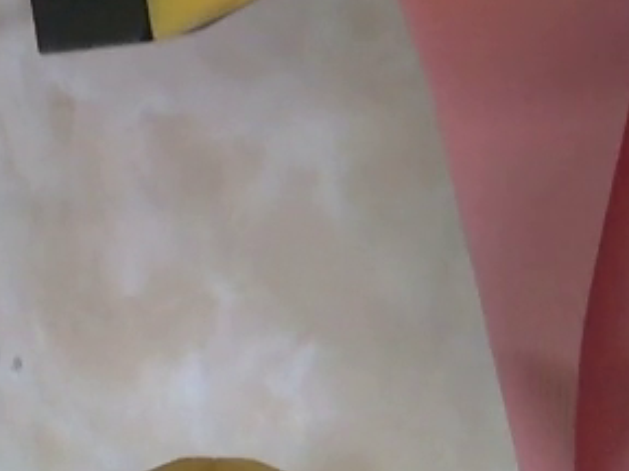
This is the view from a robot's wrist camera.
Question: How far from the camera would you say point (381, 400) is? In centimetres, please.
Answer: ~13.8 centimetres

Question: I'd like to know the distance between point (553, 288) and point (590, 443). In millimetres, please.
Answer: ~20 millimetres

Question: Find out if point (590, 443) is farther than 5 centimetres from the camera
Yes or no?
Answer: yes

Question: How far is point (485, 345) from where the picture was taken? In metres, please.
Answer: ~0.124 metres

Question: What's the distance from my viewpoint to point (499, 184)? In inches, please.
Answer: ~4.6 inches

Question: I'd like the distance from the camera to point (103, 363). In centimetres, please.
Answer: ~18.7 centimetres

